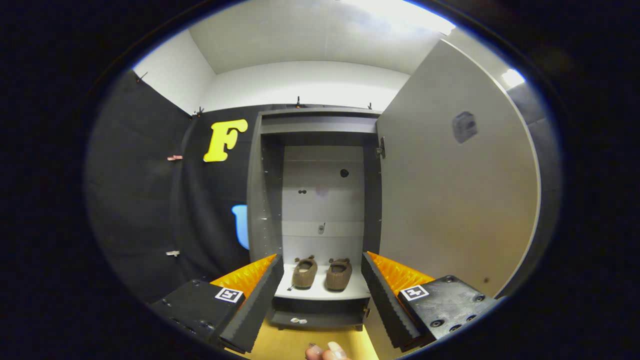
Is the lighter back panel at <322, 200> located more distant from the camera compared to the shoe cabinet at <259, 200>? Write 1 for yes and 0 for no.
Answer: 1
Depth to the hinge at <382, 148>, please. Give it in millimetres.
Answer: Roughly 404 millimetres.
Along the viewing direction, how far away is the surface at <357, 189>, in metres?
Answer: It's roughly 0.645 metres from the lens.
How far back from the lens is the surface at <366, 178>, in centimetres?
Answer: I'd say 61.2 centimetres.
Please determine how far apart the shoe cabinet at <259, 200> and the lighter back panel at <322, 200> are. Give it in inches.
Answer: My estimate is 11.0 inches.
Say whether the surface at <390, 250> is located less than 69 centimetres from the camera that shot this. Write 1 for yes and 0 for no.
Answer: 1
